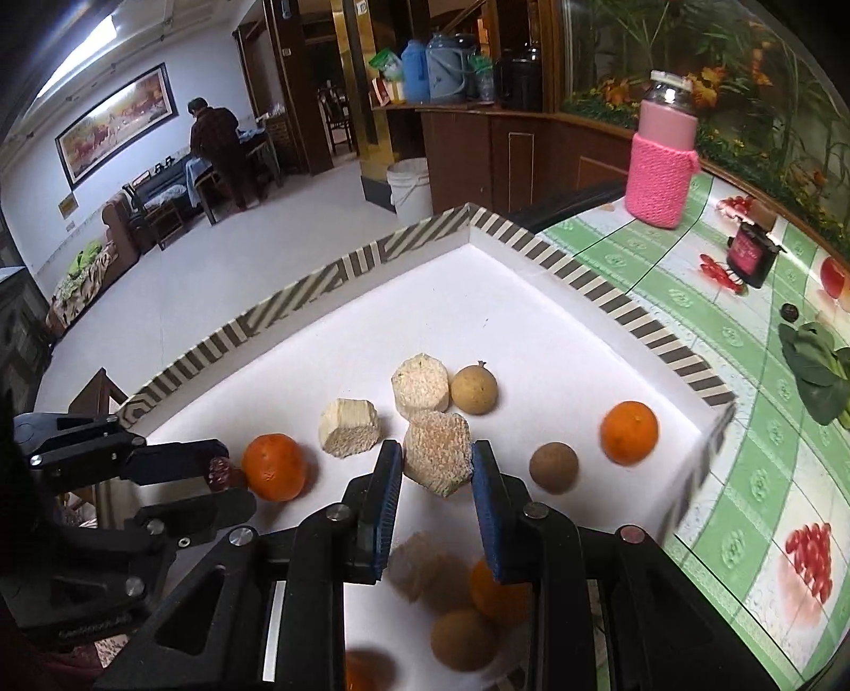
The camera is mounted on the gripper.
the tan longan @ <473, 389> span across (millimetres): 23
range to the browner longan @ <553, 468> (millimetres): 126
more distant: the white tray @ <532, 340> or the pink knit-sleeved bottle @ <662, 170>: pink knit-sleeved bottle
